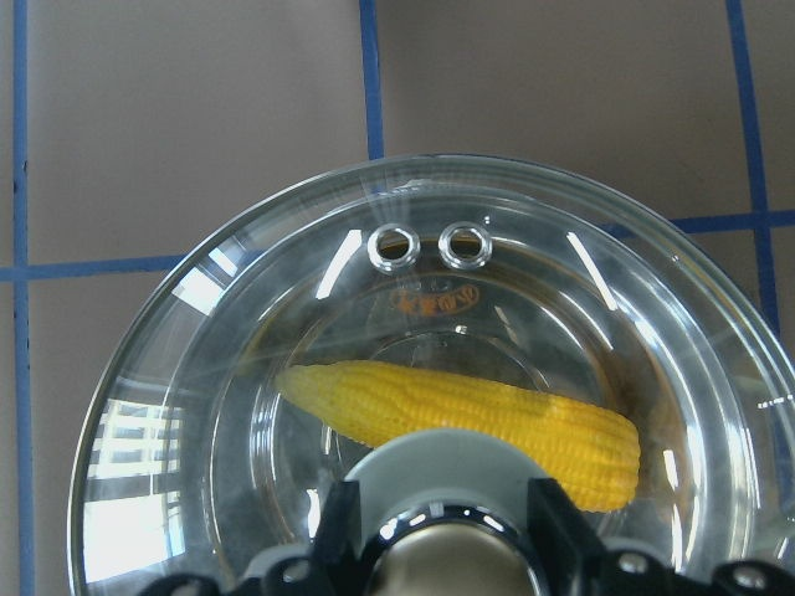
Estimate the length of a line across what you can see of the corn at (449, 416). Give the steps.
Actual size: about 17.0 cm
Endpoints: (288, 369), (637, 471)
Size in the image = sqrt((637 - 288)^2 + (471 - 369)^2) = 364 px
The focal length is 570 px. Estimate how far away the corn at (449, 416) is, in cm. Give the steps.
Distance = focal length * actual size / size in the image = 570 * 17.0 / 364 = 26.6 cm
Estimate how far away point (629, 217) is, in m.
0.224
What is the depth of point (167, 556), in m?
0.228
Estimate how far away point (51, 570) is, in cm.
36.9
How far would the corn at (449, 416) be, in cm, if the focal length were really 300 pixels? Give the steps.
Distance = focal length * actual size / size in the image = 300 * 17.0 / 364 = 14.0 cm
